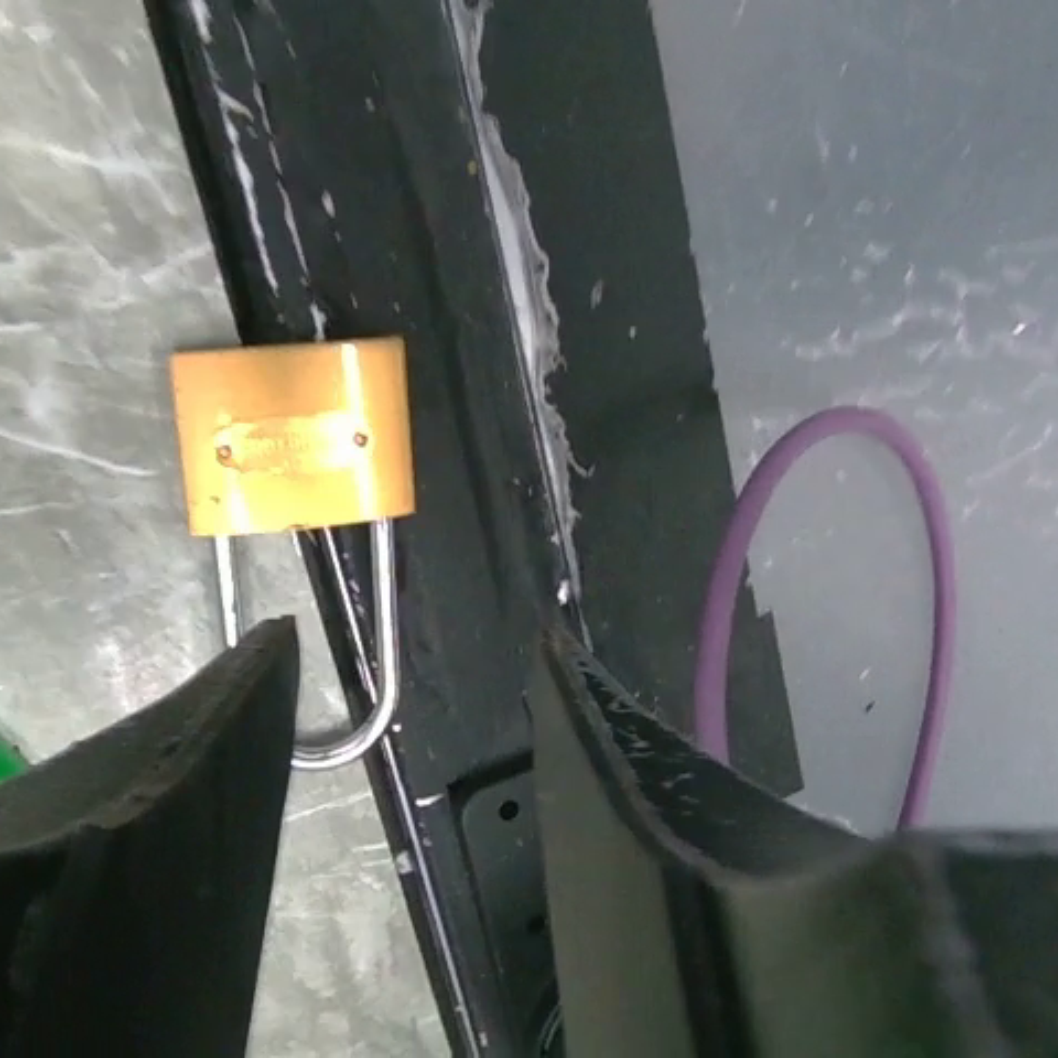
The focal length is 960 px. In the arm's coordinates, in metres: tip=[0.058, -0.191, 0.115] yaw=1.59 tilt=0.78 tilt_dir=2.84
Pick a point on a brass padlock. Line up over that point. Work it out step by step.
Brass padlock: at (292, 435)
Where the gripper would land: (314, 536)
Error right in the image ≈ -0.008 m
Error up in the image ≈ 0.027 m
Image right, in the arm's axes = (cos(yaw), sin(yaw)) = (cos(1.59), sin(1.59)) = (-0.019, 1.000)
Image up, in the arm's axes = (-sin(yaw), cos(yaw)) = (-1.000, -0.019)
Move = error right · image right + error up · image up = -0.008 · (-0.019, 1.000) + 0.027 · (-1.000, -0.019) = (-0.027, -0.009) m
New position = tip + move = (0.058, -0.191) + (-0.027, -0.009) = (0.031, -0.200) m
Distance to move = √((-0.027)² + (-0.009)²) = 0.028 m
Lined up before the move (within 0.02 m)? 0.028 ≥ 0.02, so no
